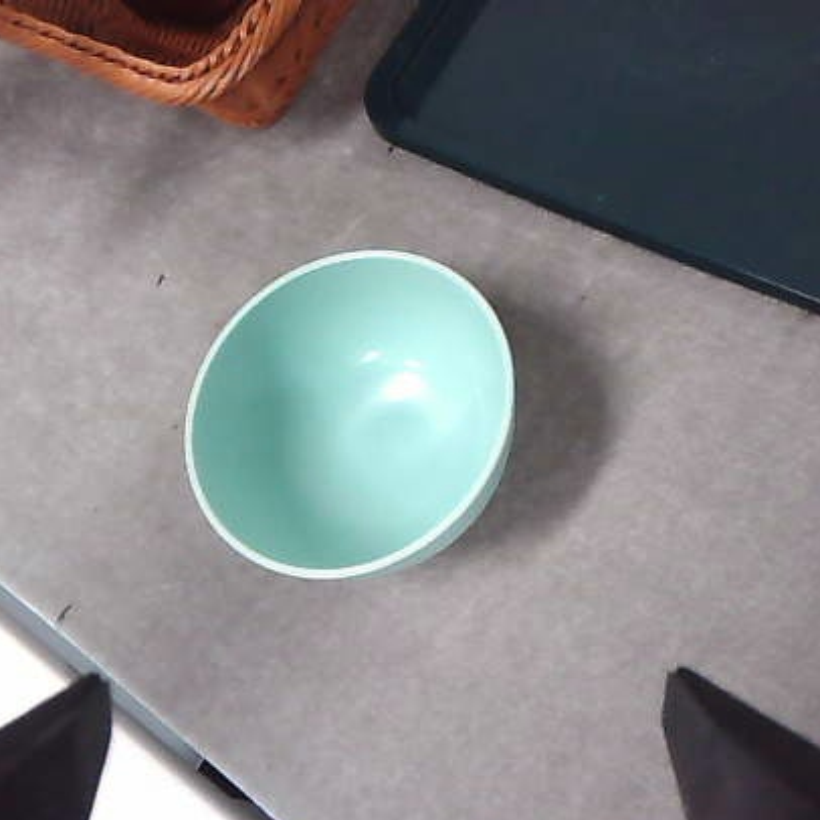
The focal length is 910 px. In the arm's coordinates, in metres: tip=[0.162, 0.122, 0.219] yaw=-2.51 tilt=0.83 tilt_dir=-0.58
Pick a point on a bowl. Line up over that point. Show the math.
Bowl: pixel (350, 413)
Spot straight below the gripper: (609, 795)
Offset right in the picture ≈ -0.087 m
Offset up in the picture ≈ 0.145 m
Picture right, in the arm's axes = (cos(yaw), sin(yaw)) = (cos(-2.51), sin(-2.51)) = (-0.807, -0.590)
Picture up, in the arm's axes = (-sin(yaw), cos(yaw)) = (0.590, -0.807)
Move = offset right * picture right + offset up * picture up = -0.087 * (-0.807, -0.590) + 0.145 * (0.590, -0.807) = (0.156, -0.066) m
Target = tip + move = (0.162, 0.122) + (0.156, -0.066) = (0.318, 0.056) m
Length of the move = sqrt(0.156^2 + (-0.066)^2) = 0.169 m
Lined up already (within 0.02 m)? 0.169 >= 0.02, so no
